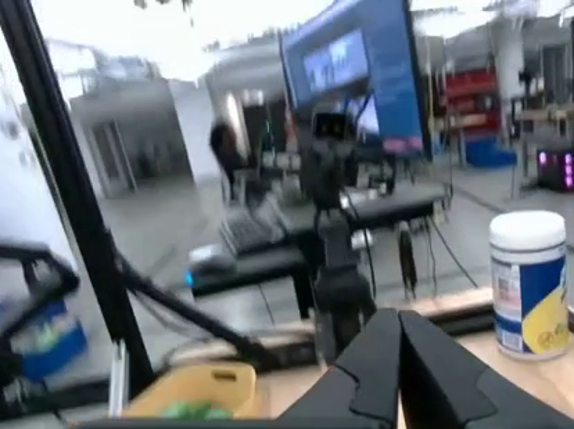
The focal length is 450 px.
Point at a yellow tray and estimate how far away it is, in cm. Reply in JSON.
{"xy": [218, 382], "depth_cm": 66.8}
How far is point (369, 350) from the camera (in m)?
0.081
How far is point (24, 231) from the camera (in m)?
3.684
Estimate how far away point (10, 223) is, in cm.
359.0
